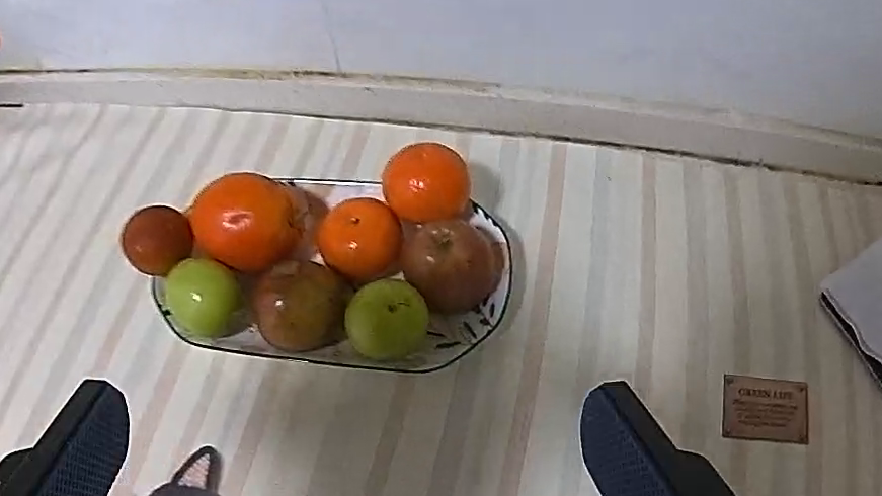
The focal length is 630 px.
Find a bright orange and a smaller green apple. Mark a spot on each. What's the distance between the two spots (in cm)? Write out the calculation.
Bright orange: at (358, 235), depth ≈ 43.8 cm
Smaller green apple: at (202, 290), depth ≈ 42.2 cm
Difference across the image ≈ 11.4 cm
Depth difference = 43.8 - 42.2 = 1.6 cm
Total distance = √(difference across the image² + depth difference²) = √(11.4² + 1.6²) = 11.5 cm
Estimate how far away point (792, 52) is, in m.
0.391
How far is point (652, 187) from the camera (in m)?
0.484
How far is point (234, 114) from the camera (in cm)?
61.4
